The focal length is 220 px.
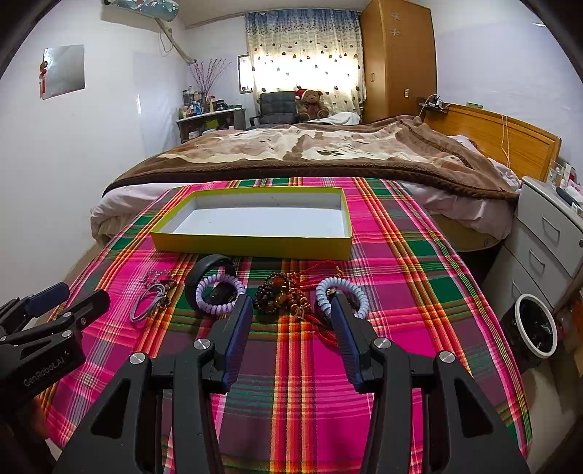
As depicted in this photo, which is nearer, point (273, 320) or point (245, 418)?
point (245, 418)

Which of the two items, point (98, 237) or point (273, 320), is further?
point (98, 237)

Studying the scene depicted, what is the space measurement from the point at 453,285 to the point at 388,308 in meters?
0.098

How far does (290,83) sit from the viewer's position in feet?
7.116

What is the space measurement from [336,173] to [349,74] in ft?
7.718

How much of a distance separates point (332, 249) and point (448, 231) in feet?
2.041

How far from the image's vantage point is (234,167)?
64.0cm

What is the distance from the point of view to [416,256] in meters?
0.256

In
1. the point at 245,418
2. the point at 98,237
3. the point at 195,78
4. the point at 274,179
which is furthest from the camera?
the point at 195,78

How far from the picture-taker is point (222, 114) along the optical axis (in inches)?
87.38

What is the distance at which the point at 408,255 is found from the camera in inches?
10.22

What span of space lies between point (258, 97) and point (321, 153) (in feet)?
6.432

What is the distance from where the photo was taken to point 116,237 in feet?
1.083

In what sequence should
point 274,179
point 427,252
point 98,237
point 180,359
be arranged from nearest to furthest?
point 180,359 < point 427,252 < point 274,179 < point 98,237

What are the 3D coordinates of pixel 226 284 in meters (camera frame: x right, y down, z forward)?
(-0.067, 0.042, 0.228)

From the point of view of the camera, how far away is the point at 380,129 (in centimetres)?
152.6

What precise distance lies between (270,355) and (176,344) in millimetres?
90

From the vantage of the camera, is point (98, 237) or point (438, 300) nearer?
point (438, 300)

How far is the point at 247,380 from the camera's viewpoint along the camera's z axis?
0.150m

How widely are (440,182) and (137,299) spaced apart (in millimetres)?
774

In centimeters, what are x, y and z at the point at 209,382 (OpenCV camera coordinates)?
(-2.7, 4.7, 6.2)

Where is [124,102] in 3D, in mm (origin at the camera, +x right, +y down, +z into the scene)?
(-1360, -1168, 1169)

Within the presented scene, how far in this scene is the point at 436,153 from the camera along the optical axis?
3.089 feet
